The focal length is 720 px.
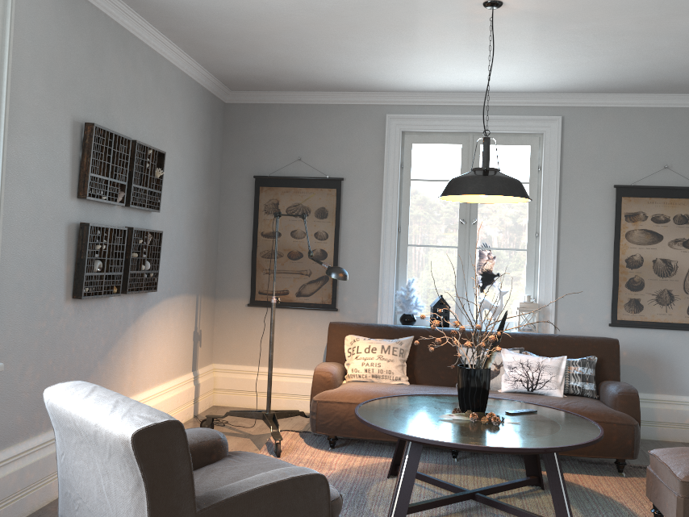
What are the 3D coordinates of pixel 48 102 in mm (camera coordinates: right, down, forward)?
(-1472, -775, 3523)

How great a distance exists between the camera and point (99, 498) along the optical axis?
7.76 feet

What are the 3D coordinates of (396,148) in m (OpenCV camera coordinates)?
(0.44, -0.93, 6.05)

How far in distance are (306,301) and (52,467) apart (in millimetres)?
2818

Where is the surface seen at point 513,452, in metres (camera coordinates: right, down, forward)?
(0.76, 0.87, 3.24)

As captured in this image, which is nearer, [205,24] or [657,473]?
[657,473]

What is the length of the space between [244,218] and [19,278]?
299 cm

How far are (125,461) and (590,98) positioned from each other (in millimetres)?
4906

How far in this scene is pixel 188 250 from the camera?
5552mm

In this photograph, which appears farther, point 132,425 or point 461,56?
point 461,56

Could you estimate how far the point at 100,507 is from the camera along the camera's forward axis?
2.37 meters

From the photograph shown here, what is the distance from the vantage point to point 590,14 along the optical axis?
13.1 feet

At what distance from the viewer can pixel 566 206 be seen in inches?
231

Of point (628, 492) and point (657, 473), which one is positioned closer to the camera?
point (657, 473)

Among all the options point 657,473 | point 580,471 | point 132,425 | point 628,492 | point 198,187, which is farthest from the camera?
point 198,187

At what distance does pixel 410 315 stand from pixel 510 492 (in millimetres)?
1982

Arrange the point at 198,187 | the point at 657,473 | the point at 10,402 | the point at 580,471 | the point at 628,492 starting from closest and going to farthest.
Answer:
the point at 10,402
the point at 657,473
the point at 628,492
the point at 580,471
the point at 198,187

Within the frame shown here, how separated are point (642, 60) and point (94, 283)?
3.80 m

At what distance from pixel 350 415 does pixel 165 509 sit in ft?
8.76

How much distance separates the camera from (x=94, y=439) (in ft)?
7.54

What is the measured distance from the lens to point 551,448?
328 centimetres

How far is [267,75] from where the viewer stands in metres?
5.61

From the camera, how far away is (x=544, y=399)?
4772 mm
